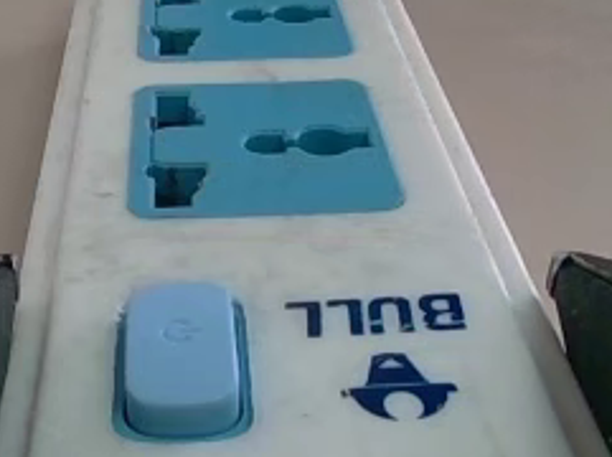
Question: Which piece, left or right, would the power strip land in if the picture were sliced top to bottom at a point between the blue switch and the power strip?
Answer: right

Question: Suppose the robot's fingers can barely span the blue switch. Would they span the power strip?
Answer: no

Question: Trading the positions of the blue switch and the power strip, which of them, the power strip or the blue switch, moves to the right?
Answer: the blue switch

